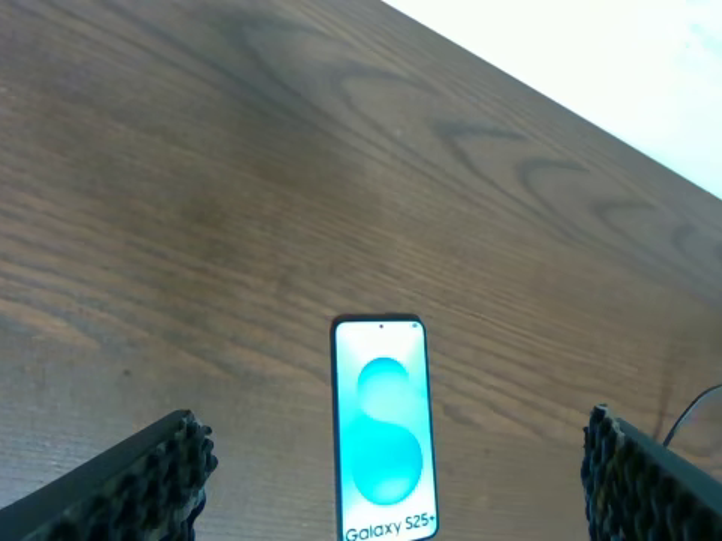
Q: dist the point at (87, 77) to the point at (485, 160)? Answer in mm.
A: 319 millimeters
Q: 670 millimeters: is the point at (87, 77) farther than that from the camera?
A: nope
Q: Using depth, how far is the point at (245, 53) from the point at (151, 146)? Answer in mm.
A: 106 millimeters
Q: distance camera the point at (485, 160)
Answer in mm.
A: 453 millimeters
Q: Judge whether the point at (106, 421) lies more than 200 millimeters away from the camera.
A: yep
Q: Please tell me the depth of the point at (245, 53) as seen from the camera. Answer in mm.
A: 377 millimeters
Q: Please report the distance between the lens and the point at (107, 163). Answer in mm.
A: 322 millimeters
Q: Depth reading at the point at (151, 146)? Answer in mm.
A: 334 millimeters
